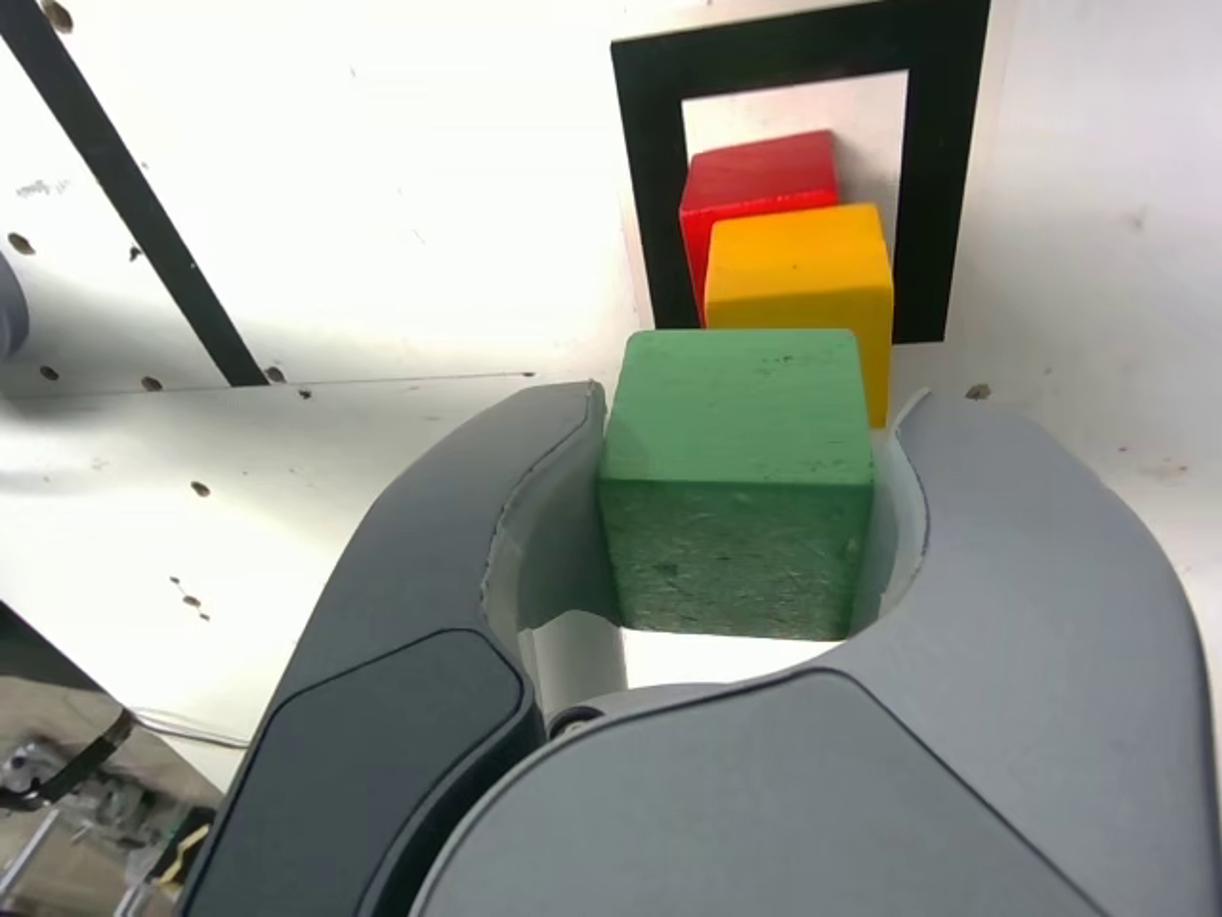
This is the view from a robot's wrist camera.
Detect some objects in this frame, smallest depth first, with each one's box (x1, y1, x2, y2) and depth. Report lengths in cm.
yellow block: [705, 204, 894, 428], 16.5 cm
red block: [680, 132, 838, 323], 19.4 cm

